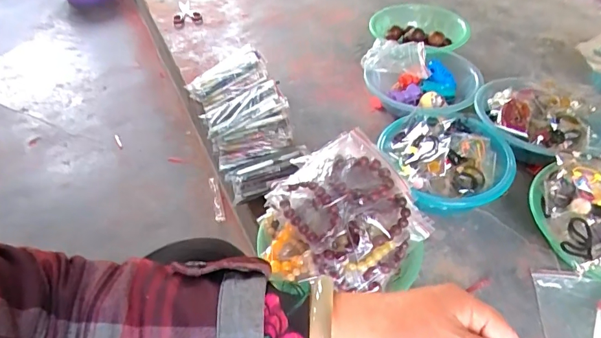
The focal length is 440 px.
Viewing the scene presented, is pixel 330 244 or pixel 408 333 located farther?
pixel 330 244

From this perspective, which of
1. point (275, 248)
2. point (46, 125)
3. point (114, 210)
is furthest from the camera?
point (46, 125)

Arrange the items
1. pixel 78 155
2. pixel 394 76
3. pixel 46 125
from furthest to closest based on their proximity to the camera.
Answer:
pixel 46 125 → pixel 78 155 → pixel 394 76

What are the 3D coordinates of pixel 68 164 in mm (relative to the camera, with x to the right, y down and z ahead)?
(-647, -12, 1224)

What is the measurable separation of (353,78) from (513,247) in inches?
22.19

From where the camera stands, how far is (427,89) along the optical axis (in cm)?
93.0

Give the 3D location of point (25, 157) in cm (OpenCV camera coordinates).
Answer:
(-81.8, -3.4, 130.8)

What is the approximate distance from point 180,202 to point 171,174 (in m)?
0.09

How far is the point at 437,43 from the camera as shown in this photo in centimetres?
101.5

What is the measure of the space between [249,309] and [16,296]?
0.14 m

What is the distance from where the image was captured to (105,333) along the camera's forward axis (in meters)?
0.27

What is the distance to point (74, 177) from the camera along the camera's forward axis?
118.0 cm

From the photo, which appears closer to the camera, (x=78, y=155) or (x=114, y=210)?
(x=114, y=210)

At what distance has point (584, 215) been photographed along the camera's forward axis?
24.33 inches

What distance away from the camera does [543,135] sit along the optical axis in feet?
2.48

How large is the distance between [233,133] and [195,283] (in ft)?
1.93

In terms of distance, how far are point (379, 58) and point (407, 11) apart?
0.25m

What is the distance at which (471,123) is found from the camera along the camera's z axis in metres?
0.77

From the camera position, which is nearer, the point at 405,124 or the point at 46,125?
the point at 405,124

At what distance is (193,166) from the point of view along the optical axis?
118.5 centimetres

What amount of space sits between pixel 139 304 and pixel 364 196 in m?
0.33

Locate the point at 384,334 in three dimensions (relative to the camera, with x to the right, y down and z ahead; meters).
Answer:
(0.051, 0.100, 0.267)

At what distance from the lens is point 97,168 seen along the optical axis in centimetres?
121.0
